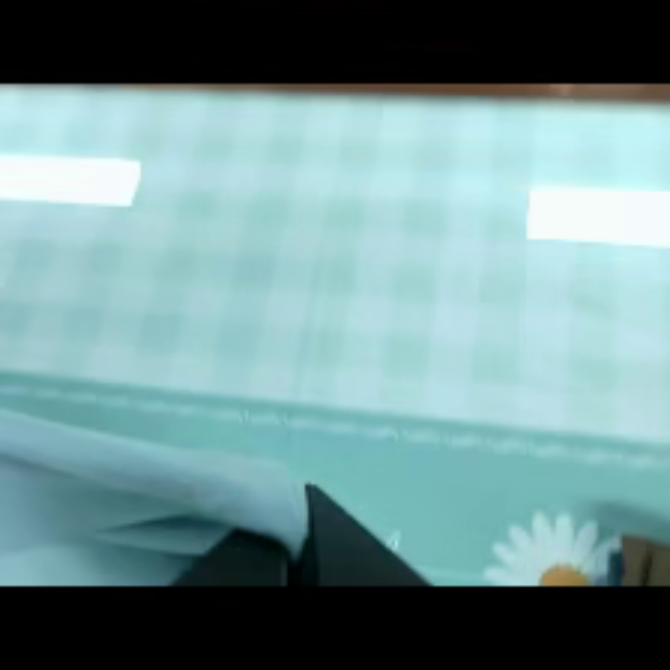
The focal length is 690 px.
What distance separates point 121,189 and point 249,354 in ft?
0.82

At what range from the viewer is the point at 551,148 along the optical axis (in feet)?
2.28

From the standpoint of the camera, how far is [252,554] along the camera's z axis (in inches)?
5.66

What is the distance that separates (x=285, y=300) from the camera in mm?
671

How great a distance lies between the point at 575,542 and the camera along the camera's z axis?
0.55 meters

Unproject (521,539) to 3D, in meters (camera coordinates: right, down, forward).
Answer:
(0.185, 0.135, 0.551)

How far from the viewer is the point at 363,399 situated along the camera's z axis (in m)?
0.62

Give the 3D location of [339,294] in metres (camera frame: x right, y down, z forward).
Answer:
(0.047, -0.076, 0.666)

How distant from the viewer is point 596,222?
25.81 inches

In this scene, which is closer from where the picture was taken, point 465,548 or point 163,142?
point 465,548

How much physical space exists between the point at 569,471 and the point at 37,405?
483 mm

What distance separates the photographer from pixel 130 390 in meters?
0.65

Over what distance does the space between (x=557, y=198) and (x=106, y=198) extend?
46.6cm

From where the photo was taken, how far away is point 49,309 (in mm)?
696

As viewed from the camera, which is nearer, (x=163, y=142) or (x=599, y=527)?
(x=599, y=527)

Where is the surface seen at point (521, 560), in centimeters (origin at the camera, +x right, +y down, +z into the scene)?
(18.3, 15.0, 54.4)

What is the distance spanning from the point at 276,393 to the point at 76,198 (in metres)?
0.32

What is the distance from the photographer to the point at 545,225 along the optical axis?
663 millimetres

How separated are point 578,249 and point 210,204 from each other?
37.0 centimetres

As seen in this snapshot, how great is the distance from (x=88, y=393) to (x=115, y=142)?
0.30 m
